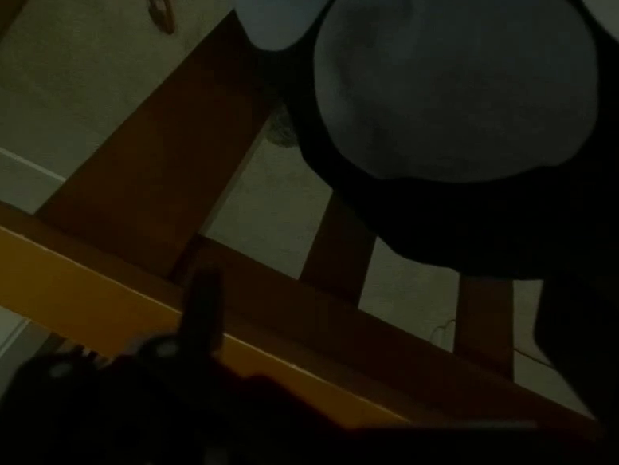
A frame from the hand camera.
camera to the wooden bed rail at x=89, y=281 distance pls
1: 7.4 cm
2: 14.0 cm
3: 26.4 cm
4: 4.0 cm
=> 3
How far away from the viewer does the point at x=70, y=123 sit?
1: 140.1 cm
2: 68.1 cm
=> 1
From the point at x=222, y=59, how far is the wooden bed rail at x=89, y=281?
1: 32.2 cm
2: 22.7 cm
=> 2
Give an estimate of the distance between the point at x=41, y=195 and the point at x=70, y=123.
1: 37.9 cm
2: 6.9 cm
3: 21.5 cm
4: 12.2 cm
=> 3
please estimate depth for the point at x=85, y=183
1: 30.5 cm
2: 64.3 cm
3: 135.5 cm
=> 1
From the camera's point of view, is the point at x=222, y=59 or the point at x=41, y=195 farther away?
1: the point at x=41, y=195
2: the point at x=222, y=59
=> 1
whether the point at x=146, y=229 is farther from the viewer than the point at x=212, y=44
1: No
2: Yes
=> 1
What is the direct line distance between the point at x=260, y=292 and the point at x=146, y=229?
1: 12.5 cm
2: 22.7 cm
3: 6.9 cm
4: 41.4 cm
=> 3
